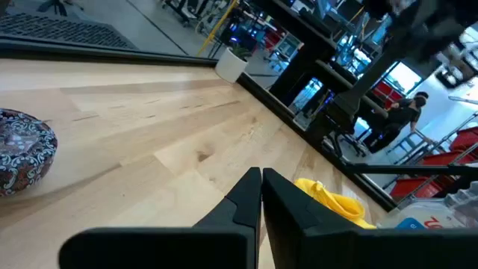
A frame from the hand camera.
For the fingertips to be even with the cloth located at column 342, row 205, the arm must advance 10.5 in.
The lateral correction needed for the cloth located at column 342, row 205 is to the right.
